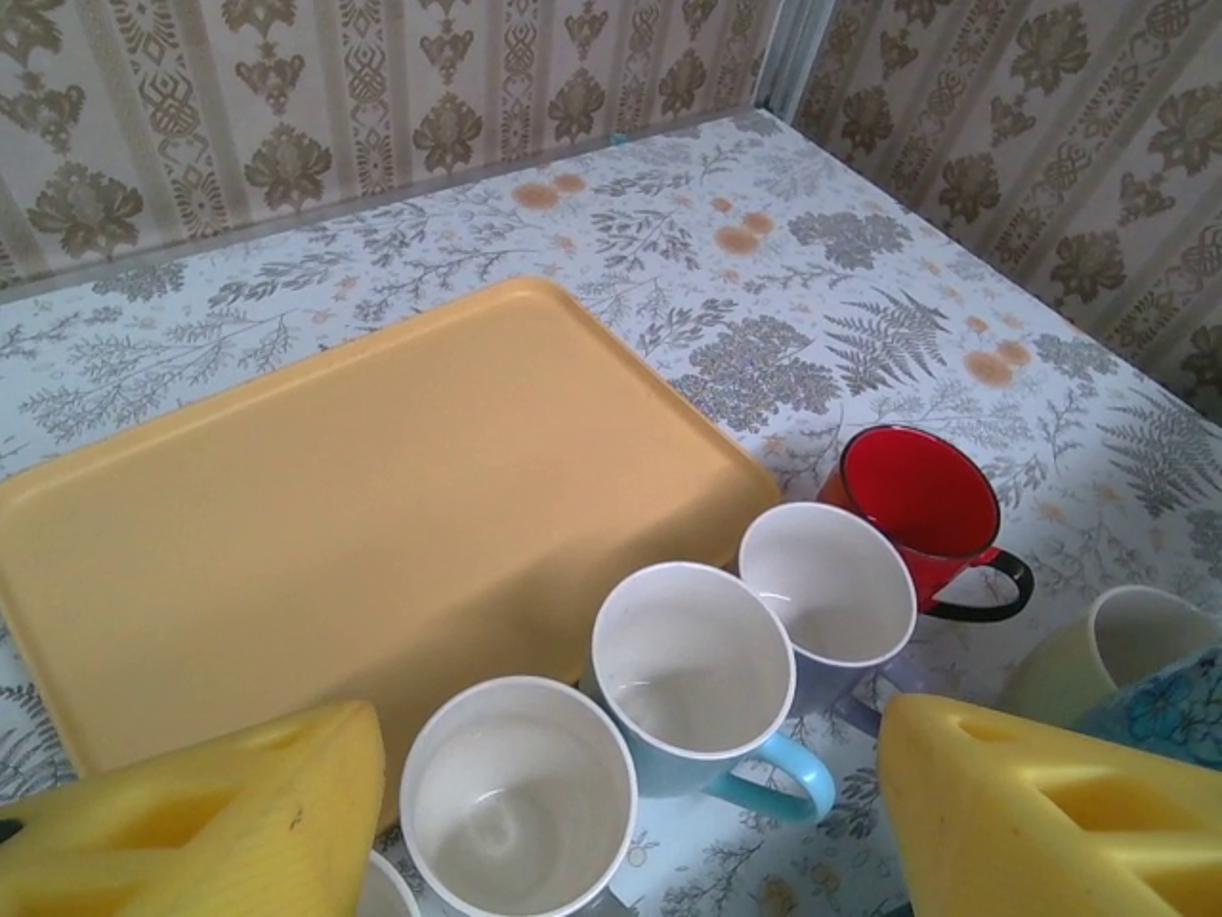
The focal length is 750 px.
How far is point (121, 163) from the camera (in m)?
0.504
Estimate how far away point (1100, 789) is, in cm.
7.1
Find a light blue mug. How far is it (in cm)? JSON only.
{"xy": [694, 677], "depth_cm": 34.9}
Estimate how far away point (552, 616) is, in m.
0.403
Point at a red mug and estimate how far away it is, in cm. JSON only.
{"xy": [902, 476], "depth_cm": 43.8}
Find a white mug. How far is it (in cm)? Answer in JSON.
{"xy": [520, 782], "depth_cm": 33.1}
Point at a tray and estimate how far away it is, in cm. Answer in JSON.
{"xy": [396, 520], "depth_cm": 42.3}
